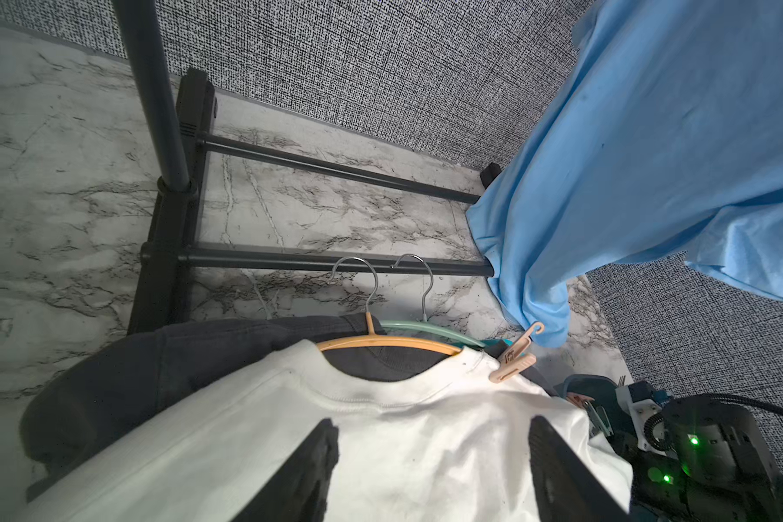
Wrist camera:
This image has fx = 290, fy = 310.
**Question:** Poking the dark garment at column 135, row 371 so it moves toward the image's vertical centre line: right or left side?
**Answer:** left

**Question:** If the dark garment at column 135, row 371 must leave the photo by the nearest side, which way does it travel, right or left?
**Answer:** left

